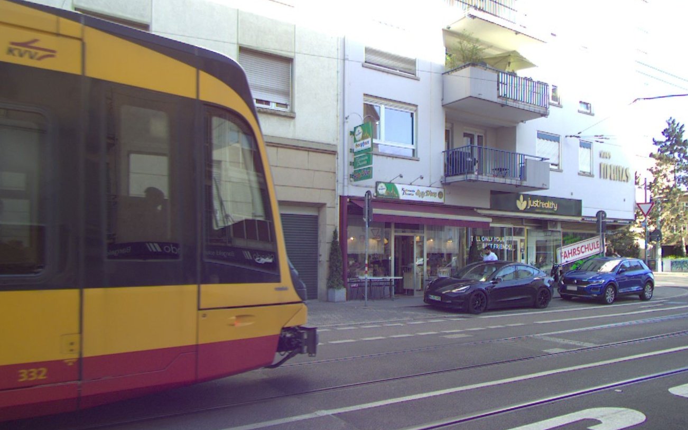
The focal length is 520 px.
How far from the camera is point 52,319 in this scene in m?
3.85

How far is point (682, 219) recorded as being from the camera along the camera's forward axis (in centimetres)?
6527

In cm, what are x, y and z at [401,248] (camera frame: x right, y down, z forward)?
(260, 145, 2319)

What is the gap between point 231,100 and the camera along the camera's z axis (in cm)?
490

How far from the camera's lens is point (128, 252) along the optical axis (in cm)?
420

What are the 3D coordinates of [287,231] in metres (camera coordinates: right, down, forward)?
(-0.56, 0.16, 5.19)

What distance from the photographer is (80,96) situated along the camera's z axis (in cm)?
410

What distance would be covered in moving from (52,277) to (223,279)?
53.1 inches

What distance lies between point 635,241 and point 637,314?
58.3 m

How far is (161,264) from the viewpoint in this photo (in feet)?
14.1

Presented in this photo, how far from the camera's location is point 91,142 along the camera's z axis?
6266 millimetres

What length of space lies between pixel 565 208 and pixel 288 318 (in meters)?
20.8

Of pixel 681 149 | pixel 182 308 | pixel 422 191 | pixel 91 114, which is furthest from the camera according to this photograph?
pixel 681 149

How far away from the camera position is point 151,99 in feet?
14.5

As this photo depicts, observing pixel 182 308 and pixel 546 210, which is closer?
pixel 182 308

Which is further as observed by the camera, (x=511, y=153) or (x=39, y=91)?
(x=511, y=153)

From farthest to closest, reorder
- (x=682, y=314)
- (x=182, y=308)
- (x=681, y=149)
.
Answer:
(x=681, y=149)
(x=682, y=314)
(x=182, y=308)

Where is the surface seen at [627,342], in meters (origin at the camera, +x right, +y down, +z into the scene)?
(4.70, 2.03, 8.41)

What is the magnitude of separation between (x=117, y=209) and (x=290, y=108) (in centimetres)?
192

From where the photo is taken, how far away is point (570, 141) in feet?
77.1

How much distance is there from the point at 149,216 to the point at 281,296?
58.5 inches

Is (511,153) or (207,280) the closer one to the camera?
(207,280)

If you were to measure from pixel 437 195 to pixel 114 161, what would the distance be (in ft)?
51.4
